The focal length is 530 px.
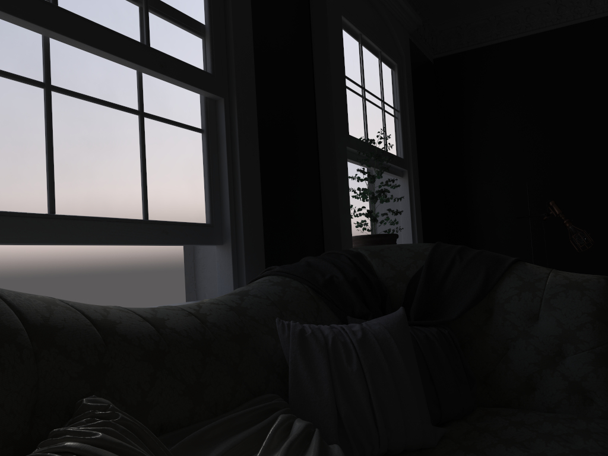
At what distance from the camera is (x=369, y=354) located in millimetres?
1680

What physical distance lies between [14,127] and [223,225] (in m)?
1.06

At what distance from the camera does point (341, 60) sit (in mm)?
3847

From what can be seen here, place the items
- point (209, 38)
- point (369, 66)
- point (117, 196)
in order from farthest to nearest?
point (369, 66)
point (209, 38)
point (117, 196)

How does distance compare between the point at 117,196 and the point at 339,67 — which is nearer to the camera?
the point at 117,196

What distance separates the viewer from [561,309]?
6.93 ft

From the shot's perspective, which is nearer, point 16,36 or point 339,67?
point 16,36

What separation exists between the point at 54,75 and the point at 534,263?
542cm

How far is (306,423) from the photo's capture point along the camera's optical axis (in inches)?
50.4

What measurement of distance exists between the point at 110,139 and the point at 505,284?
174 centimetres

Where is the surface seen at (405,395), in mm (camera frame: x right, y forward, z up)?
(322, 1662, -495)

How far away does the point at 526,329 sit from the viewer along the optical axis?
7.10ft

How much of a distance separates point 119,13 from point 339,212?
1911 mm

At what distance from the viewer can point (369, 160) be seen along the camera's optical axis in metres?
4.03

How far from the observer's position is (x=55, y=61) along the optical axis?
73.8 inches

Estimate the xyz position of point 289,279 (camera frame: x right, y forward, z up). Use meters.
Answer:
(-0.06, 2.10, -0.16)

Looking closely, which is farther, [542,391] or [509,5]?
[509,5]

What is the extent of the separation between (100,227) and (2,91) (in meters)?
0.55

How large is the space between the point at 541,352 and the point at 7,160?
6.82ft

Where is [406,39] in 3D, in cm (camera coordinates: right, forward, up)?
(101, 517, 195)

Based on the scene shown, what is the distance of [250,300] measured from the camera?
1.87m

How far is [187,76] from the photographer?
2.36 m

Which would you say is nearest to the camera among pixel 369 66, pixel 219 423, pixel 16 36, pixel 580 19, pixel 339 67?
pixel 219 423
